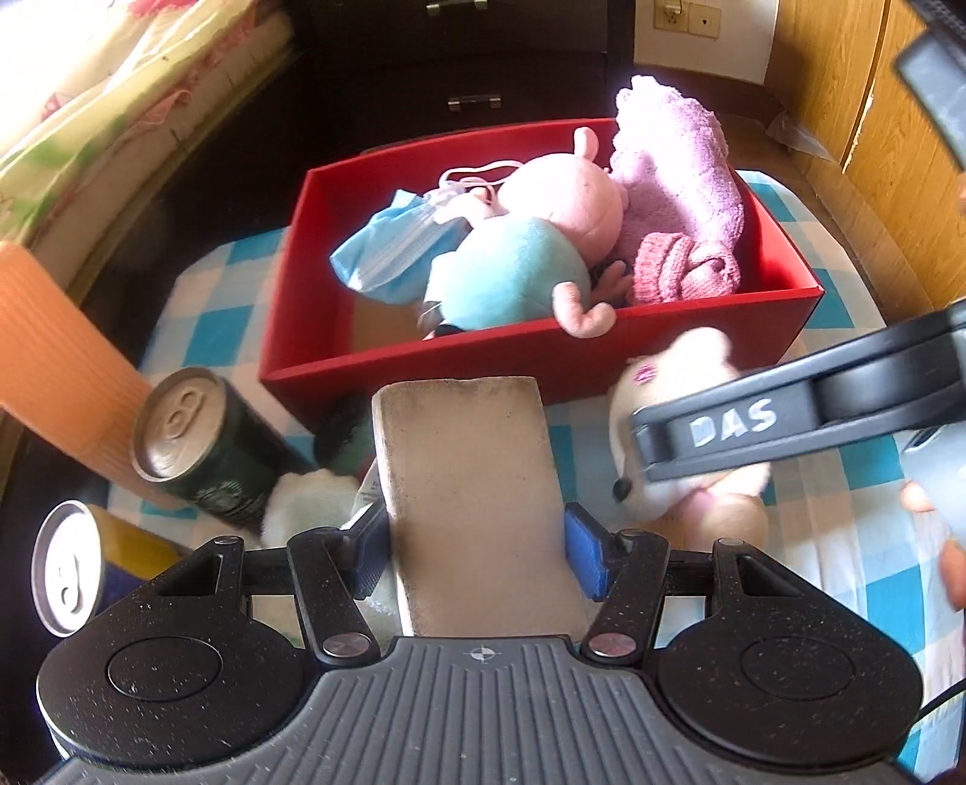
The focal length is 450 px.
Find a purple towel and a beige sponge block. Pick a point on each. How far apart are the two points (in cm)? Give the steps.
Purple towel: at (671, 163), depth ~ 21.9 cm
Beige sponge block: at (471, 496), depth ~ 13.0 cm
Difference across the image ~ 20.2 cm
Depth difference = 21.9 - 13.0 = 8.9 cm
Total distance = sqrt(difference across the image**2 + depth difference**2) = sqrt(20.2**2 + 8.9**2) = 22.1 cm
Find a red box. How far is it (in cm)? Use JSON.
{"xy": [302, 339], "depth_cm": 22.1}
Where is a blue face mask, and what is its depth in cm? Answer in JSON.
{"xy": [387, 248], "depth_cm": 22.2}
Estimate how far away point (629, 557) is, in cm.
8.8
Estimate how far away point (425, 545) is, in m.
0.12
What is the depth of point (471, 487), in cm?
13.1
